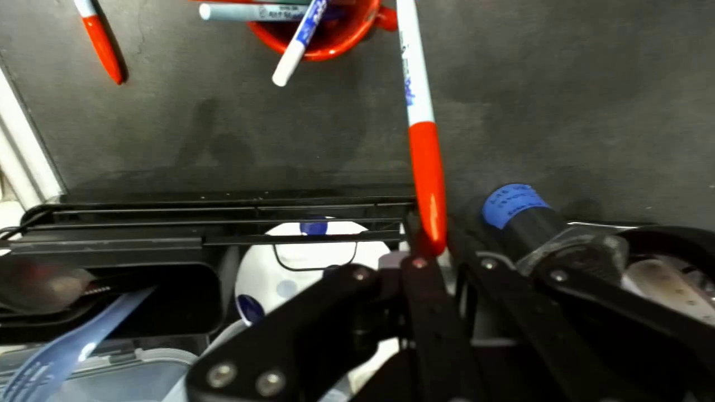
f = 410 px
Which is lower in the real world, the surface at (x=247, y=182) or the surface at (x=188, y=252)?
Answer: the surface at (x=247, y=182)
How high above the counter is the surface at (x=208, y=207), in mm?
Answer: 40 mm
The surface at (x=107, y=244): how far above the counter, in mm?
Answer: 106 mm
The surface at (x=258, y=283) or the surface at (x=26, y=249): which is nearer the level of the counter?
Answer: the surface at (x=258, y=283)
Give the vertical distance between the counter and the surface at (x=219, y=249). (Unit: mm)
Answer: 119 mm
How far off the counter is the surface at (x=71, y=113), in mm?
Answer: 0 mm
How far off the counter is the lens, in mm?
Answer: 369 mm
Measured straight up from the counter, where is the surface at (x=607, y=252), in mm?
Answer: 122 mm
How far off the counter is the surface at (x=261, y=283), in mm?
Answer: 80 mm
